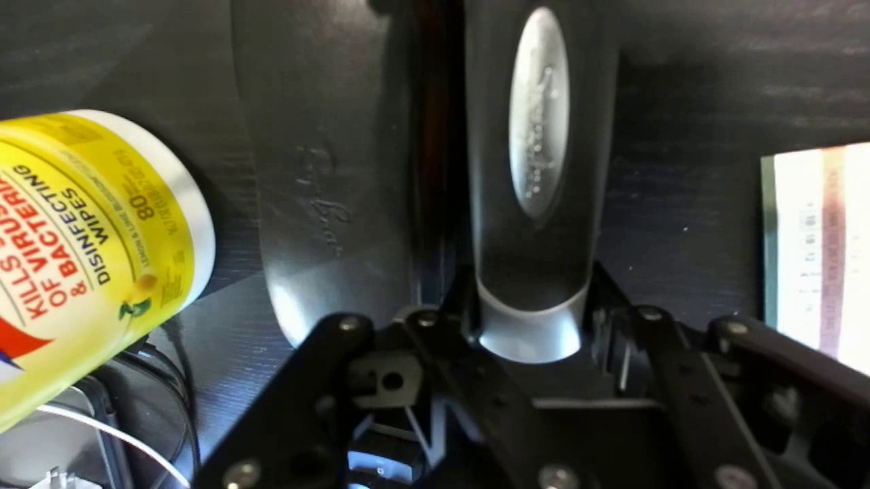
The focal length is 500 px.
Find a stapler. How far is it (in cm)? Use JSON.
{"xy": [537, 184], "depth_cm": 12.6}
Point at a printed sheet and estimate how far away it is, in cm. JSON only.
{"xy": [820, 244], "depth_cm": 17.1}
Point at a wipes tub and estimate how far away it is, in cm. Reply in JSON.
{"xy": [101, 251], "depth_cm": 18.1}
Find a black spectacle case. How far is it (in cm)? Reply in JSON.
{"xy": [334, 170], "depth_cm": 16.3}
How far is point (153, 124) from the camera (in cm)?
22.9
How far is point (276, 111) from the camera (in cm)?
16.1
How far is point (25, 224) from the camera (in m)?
0.162
